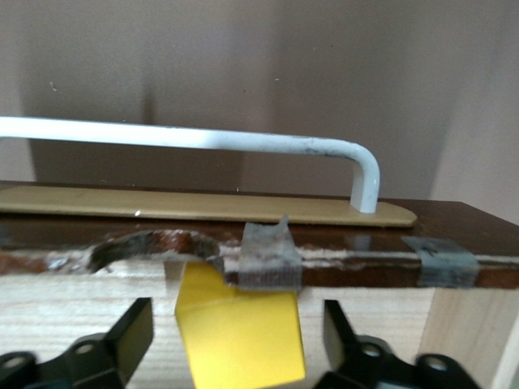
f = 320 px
Q: Robot hand: nearer to the yellow block @ (240, 335) or to the handle @ (13, 127)?
A: the yellow block
